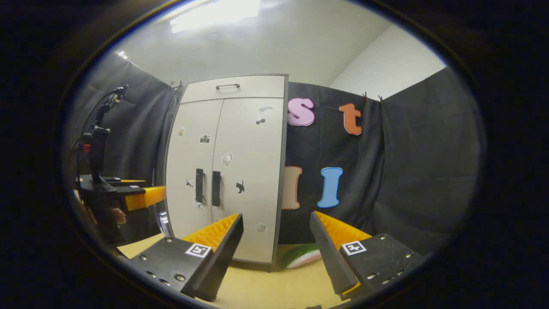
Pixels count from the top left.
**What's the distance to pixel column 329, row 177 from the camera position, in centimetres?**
About 84.5 cm.

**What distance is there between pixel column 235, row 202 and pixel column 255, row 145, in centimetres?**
About 25.2 cm.

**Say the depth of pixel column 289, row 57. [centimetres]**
About 149.4 cm.

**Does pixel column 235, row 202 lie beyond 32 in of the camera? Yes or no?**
No.

